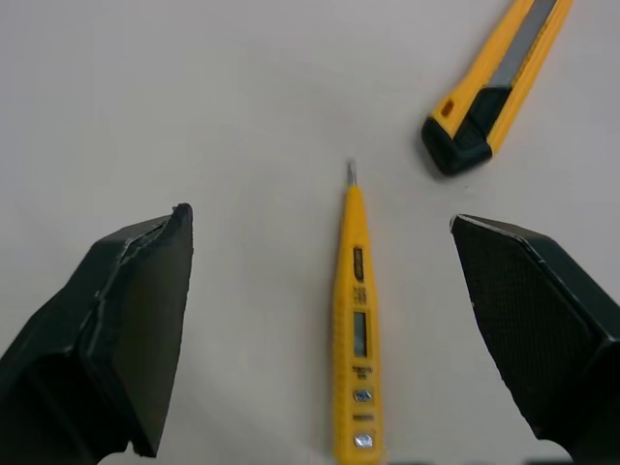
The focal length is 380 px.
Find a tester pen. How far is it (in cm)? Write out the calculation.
Position in the image: (355, 320)
Endpoints: (333, 313), (376, 313)
Span in pixels = 376 - 333 = 43 px
True span: about 1.7 cm
Distance = focal length * true span / span in pixels = 380 * 1.7 / 43 = 15.0 cm
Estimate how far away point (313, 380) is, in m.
0.144
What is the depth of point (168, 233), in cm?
8.0
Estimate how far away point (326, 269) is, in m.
0.161
